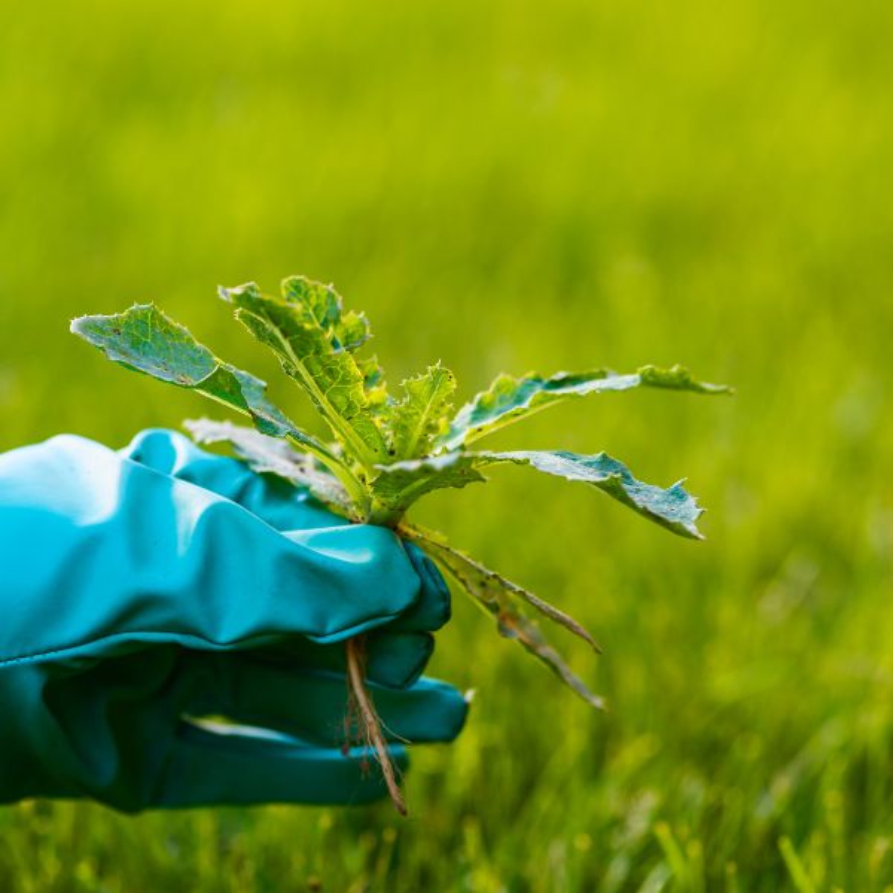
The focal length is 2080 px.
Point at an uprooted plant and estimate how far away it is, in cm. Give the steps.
Pixel: (389, 442)
Endpoints: (81, 317), (697, 536)
Size in the image = sqrt((697 - 81)^2 + (536 - 317)^2) = 654 px
Actual size ≈ 17.8 cm
Distance = focal length * actual size / size in the image = 2080 * 17.8 / 654 = 56.6 cm
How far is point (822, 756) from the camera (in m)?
0.85
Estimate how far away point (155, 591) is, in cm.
56.3
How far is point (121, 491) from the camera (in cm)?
58.0
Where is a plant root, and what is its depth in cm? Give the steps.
Pixel: (371, 718)
Endpoints: (347, 640), (401, 814)
Size in the image = sqrt((401 - 347)^2 + (814 - 640)^2) = 182 px
Actual size ≈ 5.1 cm
Distance = focal length * actual size / size in the image = 2080 * 5.1 / 182 = 58.3 cm
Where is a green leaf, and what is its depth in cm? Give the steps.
Pixel: (548, 462)
Endpoints: (378, 468), (703, 509)
Size in the image = sqrt((703 - 378)^2 + (509 - 468)^2) = 328 px
Actual size ≈ 8.7 cm
Distance = focal length * actual size / size in the image = 2080 * 8.7 / 328 = 55.2 cm
